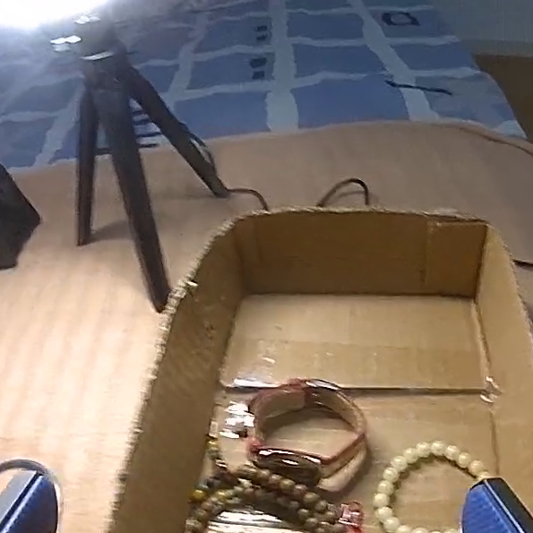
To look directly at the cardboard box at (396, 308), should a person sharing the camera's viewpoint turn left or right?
right
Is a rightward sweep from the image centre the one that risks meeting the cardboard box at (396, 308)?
yes
